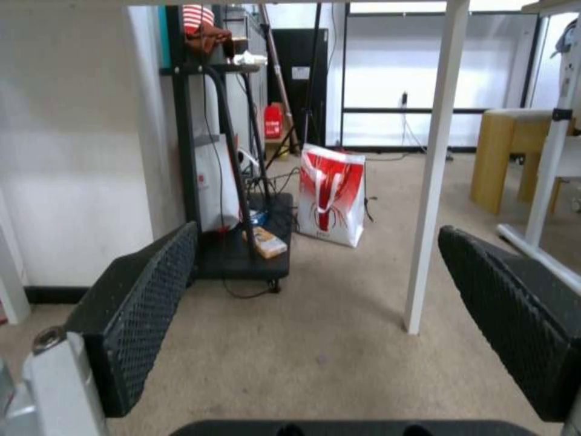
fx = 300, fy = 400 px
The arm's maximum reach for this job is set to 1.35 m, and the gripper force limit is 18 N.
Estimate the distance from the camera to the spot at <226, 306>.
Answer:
around 992 millimetres
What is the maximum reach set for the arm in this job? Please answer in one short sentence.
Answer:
The maximum reach is set to 1.35 m.
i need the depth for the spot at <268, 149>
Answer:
around 2583 millimetres
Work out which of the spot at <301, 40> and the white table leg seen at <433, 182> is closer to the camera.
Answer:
the white table leg seen at <433, 182>
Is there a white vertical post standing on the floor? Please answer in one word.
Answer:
Yes
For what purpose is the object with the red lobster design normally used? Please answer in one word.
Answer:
Carrying
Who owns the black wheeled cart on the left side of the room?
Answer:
The photo does not show who owns the cart.
